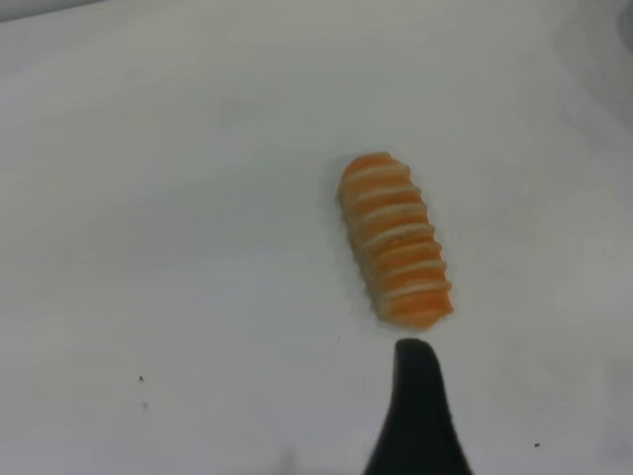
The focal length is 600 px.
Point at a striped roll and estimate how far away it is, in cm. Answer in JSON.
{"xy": [397, 249], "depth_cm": 45.1}
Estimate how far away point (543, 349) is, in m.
0.468
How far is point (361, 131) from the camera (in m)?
0.532
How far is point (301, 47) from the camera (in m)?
0.562
